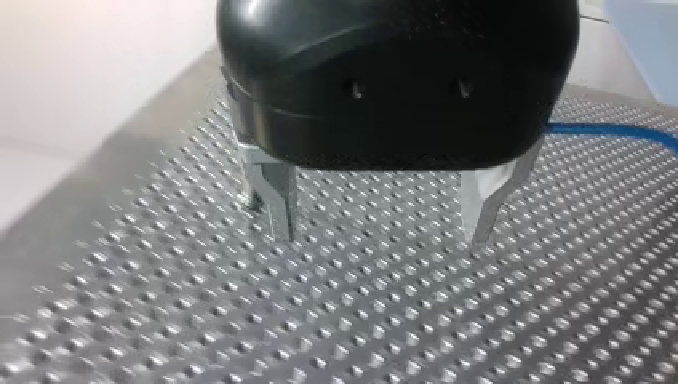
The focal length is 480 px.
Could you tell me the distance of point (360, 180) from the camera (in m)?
0.418

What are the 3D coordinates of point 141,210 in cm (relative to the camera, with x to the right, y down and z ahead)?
(-14.0, 0.2, 33.5)

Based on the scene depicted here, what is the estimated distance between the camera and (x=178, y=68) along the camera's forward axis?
55.1 centimetres

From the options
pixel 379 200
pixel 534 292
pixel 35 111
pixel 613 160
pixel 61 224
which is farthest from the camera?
pixel 613 160

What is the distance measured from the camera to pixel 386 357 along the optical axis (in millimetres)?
269

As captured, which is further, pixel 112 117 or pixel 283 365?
pixel 112 117

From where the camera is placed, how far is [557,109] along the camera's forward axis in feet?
2.137

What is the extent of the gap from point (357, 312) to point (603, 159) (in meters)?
0.396

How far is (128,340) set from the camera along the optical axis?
0.822ft

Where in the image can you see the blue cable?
[606, 133]

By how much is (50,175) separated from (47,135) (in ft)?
0.198

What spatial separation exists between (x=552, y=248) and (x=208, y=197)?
0.268m

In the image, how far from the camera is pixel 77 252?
0.293 m

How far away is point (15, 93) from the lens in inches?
17.45

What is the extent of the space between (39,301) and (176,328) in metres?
0.074

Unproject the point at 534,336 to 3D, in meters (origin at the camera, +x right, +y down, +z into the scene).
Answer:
(0.118, 0.080, 0.302)

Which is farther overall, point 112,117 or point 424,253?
point 112,117

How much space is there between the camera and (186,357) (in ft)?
0.813
